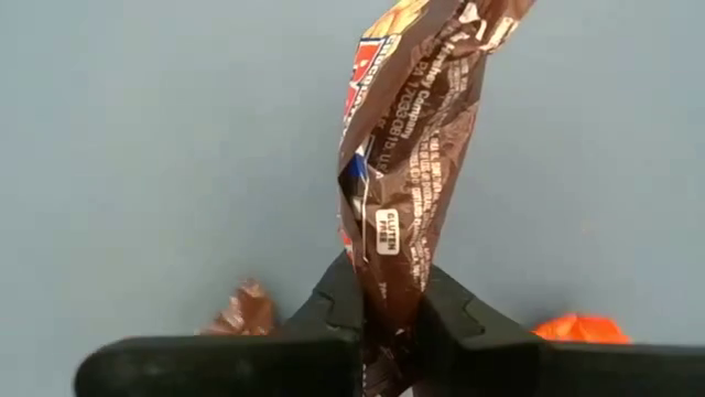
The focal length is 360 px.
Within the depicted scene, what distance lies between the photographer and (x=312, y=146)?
0.427 feet

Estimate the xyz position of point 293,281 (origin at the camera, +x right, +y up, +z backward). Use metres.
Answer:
(-0.023, -0.031, -0.135)

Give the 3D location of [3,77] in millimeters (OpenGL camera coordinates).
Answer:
(-130, 45, -132)

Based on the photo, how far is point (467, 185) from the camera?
13.0 cm

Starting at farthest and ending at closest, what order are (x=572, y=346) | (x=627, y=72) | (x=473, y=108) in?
1. (x=627, y=72)
2. (x=473, y=108)
3. (x=572, y=346)

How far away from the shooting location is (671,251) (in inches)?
5.09

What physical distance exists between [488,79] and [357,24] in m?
0.051

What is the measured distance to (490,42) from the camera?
6.8 cm

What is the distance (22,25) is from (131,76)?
0.043 metres

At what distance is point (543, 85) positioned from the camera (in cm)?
12.6

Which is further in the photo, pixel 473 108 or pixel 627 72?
pixel 627 72

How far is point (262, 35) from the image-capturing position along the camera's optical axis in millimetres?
128

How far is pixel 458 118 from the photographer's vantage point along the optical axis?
7.1cm

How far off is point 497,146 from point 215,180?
104 mm

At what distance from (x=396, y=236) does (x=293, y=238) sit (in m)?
0.068

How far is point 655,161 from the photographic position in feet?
0.417

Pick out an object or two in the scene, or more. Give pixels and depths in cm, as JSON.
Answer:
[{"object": "brown candy", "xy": [410, 132], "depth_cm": 7.0}, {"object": "flat wrapper", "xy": [388, 270], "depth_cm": 7.4}]

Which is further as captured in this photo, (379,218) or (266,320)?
(266,320)
